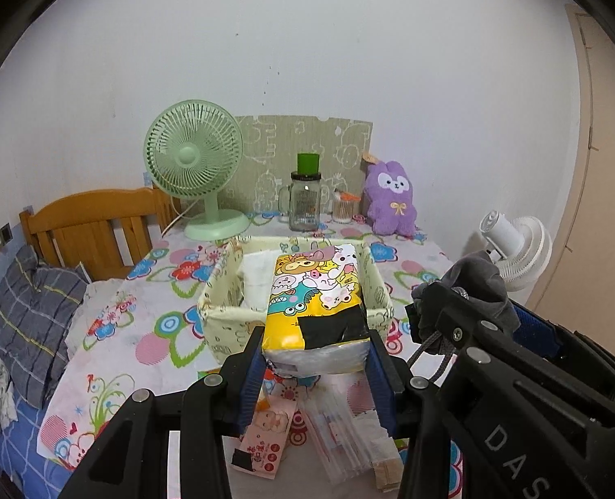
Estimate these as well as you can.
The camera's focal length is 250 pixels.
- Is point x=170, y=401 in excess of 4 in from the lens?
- no
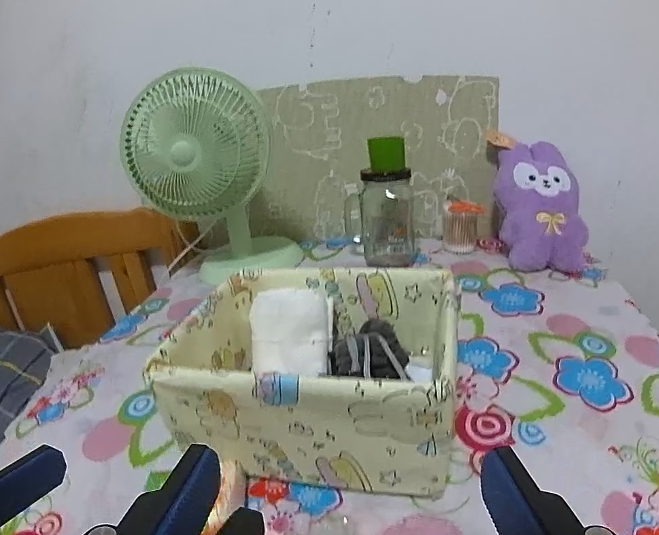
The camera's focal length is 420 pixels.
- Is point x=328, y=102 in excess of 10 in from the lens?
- yes
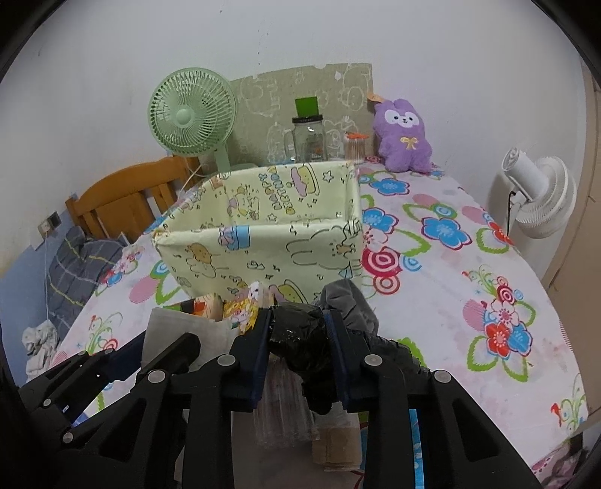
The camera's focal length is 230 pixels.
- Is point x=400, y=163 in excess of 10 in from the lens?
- yes
